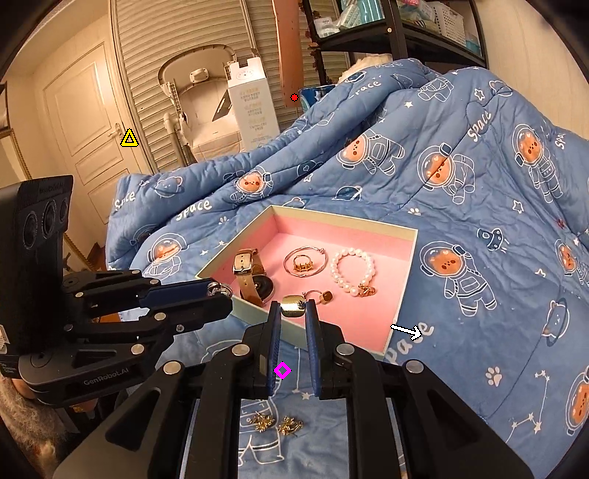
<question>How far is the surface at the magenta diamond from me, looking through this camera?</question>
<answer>about 0.175 m</answer>
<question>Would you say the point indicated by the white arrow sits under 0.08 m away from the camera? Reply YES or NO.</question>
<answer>NO</answer>
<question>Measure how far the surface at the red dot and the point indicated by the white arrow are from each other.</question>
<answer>about 0.846 m</answer>
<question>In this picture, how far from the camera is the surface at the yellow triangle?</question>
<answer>about 1.415 m</answer>
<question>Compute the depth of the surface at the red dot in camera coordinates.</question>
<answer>about 0.712 m</answer>
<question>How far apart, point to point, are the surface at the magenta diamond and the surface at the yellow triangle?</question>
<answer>about 2.194 m</answer>
